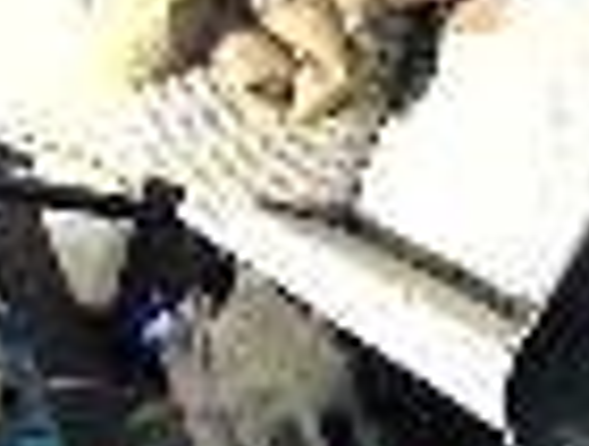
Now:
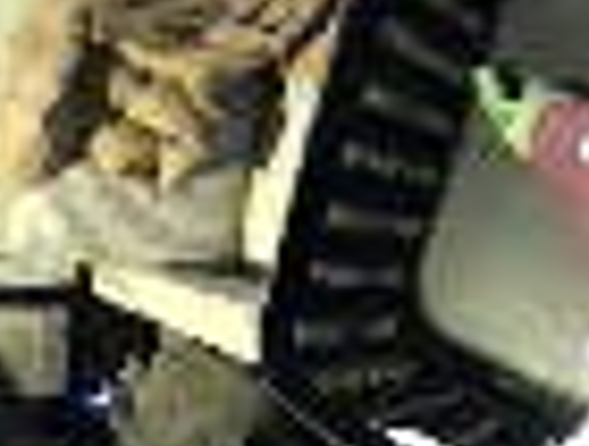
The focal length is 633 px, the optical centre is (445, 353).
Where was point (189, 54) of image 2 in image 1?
out of view
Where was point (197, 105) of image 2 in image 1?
[347, 29]
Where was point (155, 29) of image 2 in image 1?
out of view
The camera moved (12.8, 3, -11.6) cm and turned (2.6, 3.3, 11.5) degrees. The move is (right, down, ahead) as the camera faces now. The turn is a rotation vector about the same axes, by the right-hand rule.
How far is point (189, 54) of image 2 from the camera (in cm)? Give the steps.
Match in image 1: out of view, so can't triangulate
Depth by eye ~ 84.3 cm
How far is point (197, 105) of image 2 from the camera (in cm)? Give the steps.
Match in image 1: (347, 29)
Lens distortion: too large to triangulate
Depth by eye ~ 88.5 cm
